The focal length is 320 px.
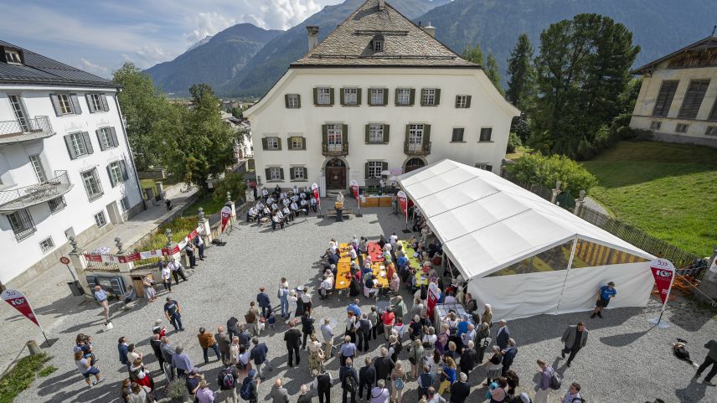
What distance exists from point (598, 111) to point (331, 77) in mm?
30684

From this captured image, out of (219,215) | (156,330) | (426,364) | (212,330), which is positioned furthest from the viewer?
(219,215)

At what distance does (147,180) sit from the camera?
39562mm

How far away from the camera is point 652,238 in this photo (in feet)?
47.4

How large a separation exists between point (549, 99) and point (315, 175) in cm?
2892

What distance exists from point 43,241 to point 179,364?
1596 centimetres

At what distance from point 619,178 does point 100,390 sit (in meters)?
34.7

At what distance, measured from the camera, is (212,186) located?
97.3 ft

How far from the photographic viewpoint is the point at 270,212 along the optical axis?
21859 mm

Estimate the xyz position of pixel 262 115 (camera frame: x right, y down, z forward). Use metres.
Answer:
(-7.47, -6.72, 24.94)

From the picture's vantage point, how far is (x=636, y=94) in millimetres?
39344

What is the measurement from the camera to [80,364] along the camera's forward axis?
9.24m

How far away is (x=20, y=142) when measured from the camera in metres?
16.7

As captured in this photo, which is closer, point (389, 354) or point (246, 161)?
point (389, 354)

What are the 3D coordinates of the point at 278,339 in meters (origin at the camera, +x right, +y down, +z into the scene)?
(-2.83, 4.89, 11.34)

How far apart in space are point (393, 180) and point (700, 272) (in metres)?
18.1

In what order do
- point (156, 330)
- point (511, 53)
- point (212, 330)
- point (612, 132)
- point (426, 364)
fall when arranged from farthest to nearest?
point (511, 53), point (612, 132), point (212, 330), point (156, 330), point (426, 364)

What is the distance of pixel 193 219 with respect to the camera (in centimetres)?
2292

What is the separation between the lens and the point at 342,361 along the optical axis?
8953 mm

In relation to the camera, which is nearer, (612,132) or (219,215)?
(219,215)

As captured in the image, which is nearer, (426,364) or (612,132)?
(426,364)

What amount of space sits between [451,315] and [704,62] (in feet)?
114

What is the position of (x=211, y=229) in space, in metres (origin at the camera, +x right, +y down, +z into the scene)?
(-8.82, 1.71, 19.20)
